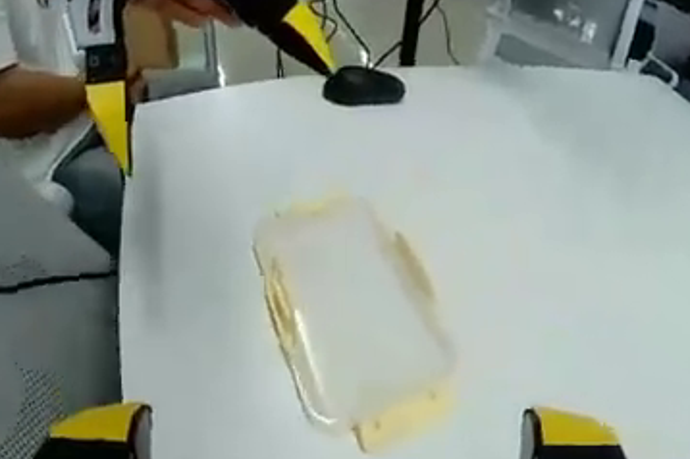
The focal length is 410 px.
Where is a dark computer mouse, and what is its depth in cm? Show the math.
Location: (365, 85)
Opposite edges: (324, 85), (403, 85)
Size in pixels = 403 − 324 = 79 px
Real size ≈ 9.9 cm
Depth = focal length × real size ÷ size in pixels = 410 × 9.9 ÷ 79 = 51.4 cm
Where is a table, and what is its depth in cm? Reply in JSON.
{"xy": [635, 222], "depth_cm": 35.7}
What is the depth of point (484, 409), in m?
0.23
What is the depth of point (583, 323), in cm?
27.2
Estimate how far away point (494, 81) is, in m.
0.56
